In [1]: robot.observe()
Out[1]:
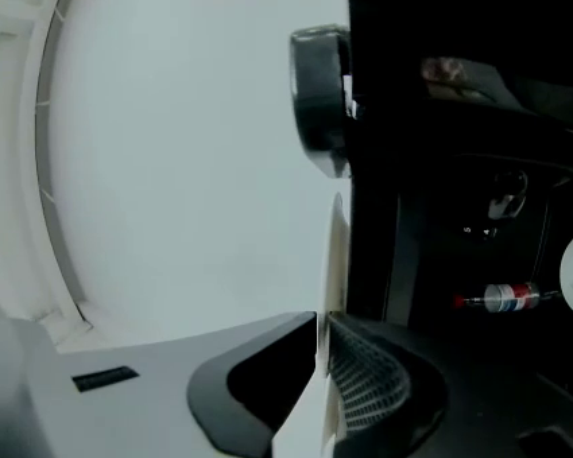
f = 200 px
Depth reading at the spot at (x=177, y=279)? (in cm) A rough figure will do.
67
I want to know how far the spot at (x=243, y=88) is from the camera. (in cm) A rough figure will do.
41
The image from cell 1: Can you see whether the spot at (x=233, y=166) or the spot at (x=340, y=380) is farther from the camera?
spot at (x=233, y=166)
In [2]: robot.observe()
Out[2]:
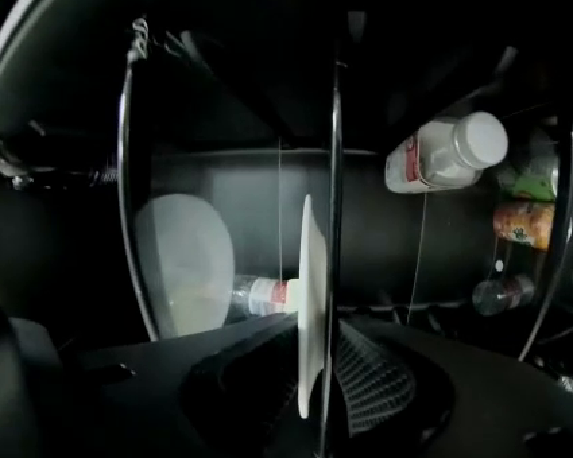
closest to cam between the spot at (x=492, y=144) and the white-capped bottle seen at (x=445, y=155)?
spot at (x=492, y=144)
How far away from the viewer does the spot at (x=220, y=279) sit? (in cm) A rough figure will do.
37
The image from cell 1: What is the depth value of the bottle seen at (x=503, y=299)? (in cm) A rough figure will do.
26
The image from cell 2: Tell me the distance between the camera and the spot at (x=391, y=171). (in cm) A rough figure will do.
23
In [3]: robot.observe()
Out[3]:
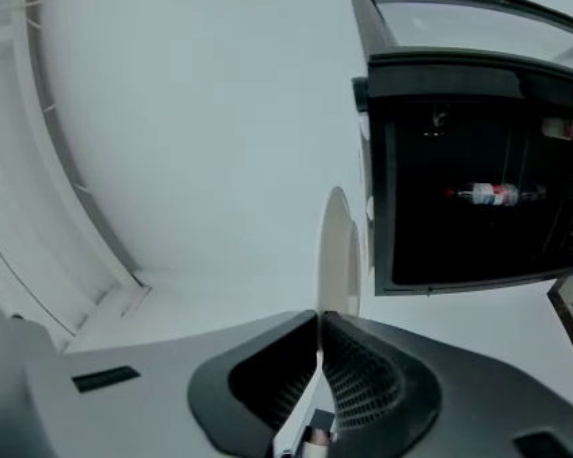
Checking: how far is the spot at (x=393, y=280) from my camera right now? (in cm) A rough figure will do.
34
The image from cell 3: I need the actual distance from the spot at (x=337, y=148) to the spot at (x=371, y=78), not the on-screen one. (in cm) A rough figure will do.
44
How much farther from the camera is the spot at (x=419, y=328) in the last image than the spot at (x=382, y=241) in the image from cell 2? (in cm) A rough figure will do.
42
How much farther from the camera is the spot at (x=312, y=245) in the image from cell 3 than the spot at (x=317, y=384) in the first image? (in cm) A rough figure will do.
22
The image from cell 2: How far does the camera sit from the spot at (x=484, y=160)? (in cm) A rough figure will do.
9
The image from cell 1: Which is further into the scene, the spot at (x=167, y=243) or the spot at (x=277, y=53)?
spot at (x=167, y=243)
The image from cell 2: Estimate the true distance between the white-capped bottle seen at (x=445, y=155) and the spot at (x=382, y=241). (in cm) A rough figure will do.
20
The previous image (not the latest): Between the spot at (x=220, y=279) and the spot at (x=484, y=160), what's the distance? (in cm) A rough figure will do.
40
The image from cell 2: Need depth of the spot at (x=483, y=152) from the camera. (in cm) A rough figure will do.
9
